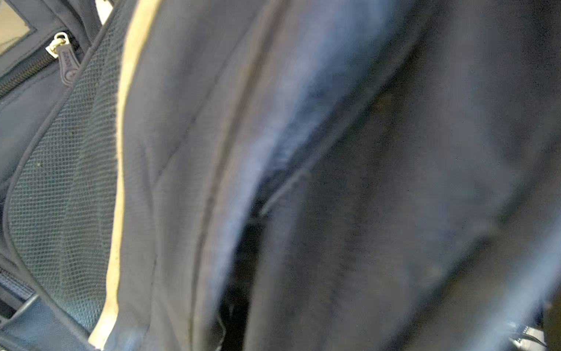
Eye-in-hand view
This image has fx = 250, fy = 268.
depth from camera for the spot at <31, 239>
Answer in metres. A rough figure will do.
0.11 metres
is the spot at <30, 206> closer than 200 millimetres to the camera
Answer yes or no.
yes
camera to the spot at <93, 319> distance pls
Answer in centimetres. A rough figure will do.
11 centimetres
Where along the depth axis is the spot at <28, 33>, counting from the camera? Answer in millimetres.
118 millimetres
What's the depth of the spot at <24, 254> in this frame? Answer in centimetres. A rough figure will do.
12 centimetres
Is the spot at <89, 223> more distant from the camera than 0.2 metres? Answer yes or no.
no
